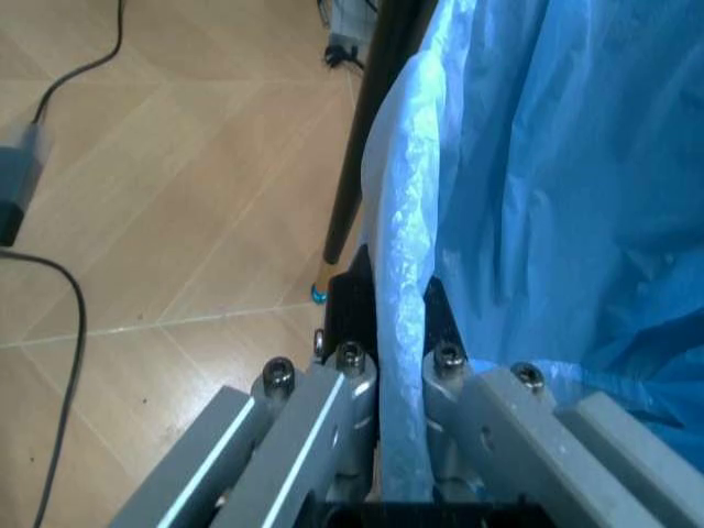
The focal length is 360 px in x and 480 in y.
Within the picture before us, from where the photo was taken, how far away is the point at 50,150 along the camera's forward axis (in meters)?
0.646

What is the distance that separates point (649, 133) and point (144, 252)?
2.219 ft

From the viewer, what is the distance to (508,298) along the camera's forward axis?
0.213 metres

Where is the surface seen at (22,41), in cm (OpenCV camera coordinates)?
(-65.7, -33.3, 70.8)

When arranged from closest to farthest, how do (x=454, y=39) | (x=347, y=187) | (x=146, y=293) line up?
(x=454, y=39)
(x=347, y=187)
(x=146, y=293)

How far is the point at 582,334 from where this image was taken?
0.681 feet

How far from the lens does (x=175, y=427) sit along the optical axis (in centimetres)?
54.3

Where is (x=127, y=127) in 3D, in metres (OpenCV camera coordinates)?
(-0.438, -0.200, 0.689)

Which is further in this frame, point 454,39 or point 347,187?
point 347,187

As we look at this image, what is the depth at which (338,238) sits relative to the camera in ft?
1.738

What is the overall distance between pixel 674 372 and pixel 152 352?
2.057ft

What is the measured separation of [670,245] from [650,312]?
29 millimetres

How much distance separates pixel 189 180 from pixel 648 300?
0.690 metres

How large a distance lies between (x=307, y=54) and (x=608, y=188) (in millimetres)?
773

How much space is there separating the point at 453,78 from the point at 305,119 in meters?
0.658

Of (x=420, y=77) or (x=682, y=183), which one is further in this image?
(x=682, y=183)

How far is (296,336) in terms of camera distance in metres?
0.622

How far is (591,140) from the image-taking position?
0.168 m

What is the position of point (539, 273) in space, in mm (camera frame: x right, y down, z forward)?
(108, 4, 202)

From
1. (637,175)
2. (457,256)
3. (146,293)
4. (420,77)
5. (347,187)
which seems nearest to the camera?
(420,77)

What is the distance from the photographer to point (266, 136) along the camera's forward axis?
2.423 ft

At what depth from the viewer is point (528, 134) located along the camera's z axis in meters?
0.174

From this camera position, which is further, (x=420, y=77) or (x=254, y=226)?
(x=254, y=226)
